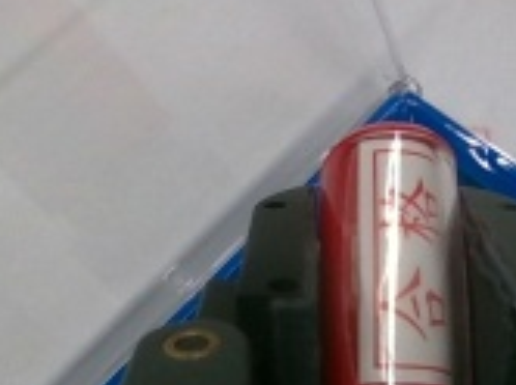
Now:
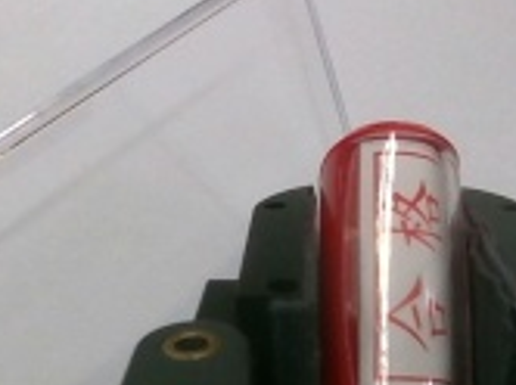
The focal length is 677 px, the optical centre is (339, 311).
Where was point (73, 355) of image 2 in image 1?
[38, 264]
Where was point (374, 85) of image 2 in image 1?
out of view
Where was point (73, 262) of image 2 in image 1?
[34, 152]
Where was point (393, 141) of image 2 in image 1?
moved
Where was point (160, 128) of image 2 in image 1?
out of view
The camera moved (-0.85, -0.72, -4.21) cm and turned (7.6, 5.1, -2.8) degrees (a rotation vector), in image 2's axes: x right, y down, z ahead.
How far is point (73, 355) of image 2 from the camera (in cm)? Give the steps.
In image 1: (38, 264)
Lens distortion: small
Corrected for the turn = (38, 264) rotated by (-7.6, -5.1, 2.8) degrees = (-36, 337)
Shift in x = -36 - 73 = -109 px
Pixels from centre = -36 - 339 = -375 px
Depth = (focal length * move right - pixels from centre * move ahead) / shift = (677 * (-0.85) - (-375) * (-4.21)) / (-109) = (-575.45 - 1578.75) / (-109) = -2154.2 / (-109) = 19.8 cm
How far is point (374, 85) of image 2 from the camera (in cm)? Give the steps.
In image 1: out of view, so can't triangulate
Depth ~ 25.1 cm
